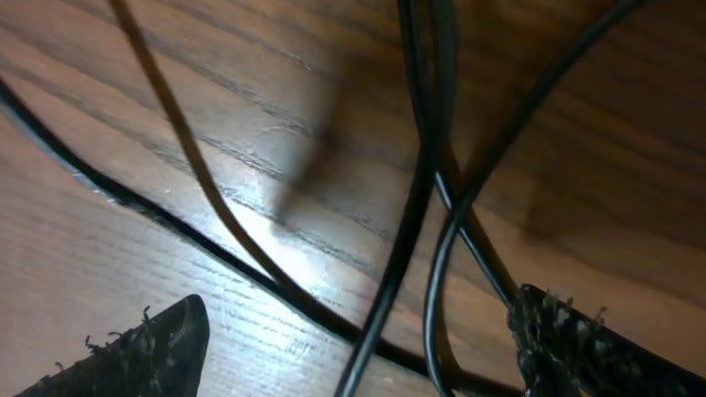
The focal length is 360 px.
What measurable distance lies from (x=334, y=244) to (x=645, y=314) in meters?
0.105

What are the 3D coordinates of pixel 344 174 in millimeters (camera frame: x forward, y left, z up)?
(111, 2, 7)

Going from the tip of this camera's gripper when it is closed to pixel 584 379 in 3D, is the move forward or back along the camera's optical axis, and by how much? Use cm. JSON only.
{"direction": "back", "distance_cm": 3.0}

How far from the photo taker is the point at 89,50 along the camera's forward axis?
0.345 ft

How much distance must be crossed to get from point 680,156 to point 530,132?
0.137ft

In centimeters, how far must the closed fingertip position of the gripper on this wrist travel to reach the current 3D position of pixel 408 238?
3.5

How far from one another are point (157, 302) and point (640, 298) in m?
0.169

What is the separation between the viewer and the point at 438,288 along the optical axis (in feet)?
0.393

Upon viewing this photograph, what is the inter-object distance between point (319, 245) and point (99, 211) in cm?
7.8

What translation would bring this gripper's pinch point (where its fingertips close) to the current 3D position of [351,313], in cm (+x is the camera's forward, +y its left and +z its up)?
(3.3, -0.1, -0.7)

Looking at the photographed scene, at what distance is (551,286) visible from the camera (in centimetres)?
11.7

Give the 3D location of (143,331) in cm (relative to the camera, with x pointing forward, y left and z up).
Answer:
(7.8, 4.5, -2.9)

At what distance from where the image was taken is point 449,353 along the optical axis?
130 mm

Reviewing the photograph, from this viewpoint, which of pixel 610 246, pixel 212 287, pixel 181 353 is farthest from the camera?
pixel 212 287

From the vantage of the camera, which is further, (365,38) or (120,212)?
(120,212)

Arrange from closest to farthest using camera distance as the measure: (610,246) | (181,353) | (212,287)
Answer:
(181,353), (610,246), (212,287)

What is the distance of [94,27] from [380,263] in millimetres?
112

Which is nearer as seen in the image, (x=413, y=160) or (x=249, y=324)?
(x=413, y=160)

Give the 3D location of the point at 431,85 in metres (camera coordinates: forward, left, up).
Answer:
(0.099, -0.023, 0.031)

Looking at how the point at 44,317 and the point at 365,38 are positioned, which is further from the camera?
the point at 44,317

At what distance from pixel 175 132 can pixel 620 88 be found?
0.420ft

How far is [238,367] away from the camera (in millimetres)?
143

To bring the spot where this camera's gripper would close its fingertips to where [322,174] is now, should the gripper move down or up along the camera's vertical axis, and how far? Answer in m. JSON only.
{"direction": "up", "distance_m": 0.042}

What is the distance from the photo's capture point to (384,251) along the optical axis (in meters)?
0.118

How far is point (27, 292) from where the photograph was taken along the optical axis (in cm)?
14.1

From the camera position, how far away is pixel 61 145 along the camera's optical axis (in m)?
0.117

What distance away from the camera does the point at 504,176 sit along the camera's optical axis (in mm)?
106
